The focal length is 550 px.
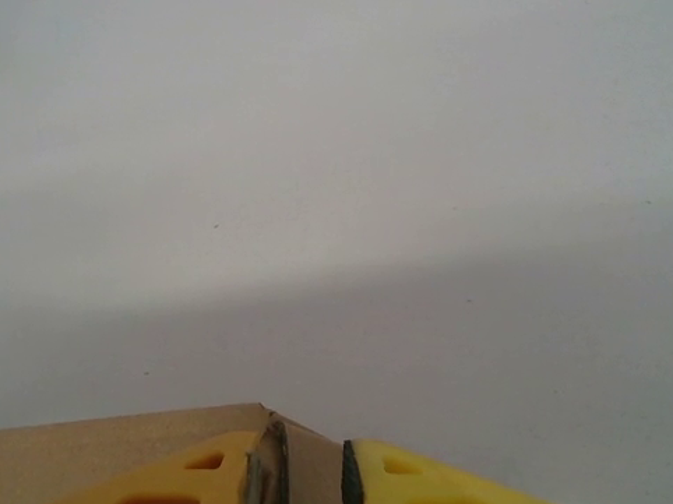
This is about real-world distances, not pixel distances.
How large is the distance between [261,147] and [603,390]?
17.7cm

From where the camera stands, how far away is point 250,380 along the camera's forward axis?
0.214 metres

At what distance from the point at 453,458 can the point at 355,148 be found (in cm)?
13.0

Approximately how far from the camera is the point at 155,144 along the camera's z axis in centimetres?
30.1

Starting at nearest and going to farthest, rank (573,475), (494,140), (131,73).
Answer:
(573,475), (494,140), (131,73)

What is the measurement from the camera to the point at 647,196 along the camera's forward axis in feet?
0.583

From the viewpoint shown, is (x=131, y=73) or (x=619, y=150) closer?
(x=619, y=150)

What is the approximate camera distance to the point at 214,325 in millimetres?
233

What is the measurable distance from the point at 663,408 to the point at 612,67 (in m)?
0.118

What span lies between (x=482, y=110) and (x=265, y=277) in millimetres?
109

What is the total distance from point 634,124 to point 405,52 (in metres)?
0.101

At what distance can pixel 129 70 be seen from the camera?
13.45 inches

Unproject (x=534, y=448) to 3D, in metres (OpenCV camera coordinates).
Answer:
(0.058, 0.058, 0.163)

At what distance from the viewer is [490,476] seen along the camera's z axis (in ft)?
0.542

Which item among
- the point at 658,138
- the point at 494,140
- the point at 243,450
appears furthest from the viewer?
the point at 494,140

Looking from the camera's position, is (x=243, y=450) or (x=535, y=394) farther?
(x=535, y=394)

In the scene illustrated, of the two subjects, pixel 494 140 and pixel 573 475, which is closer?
pixel 573 475

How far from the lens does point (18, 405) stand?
26.8 centimetres

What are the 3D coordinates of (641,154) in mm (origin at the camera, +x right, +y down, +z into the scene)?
(99, -32, 183)

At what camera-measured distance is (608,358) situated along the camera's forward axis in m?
0.164

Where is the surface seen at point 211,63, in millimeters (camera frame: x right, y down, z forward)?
(-71, -106, 306)

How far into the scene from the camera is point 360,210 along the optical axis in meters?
0.223

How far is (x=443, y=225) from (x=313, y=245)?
0.054 meters
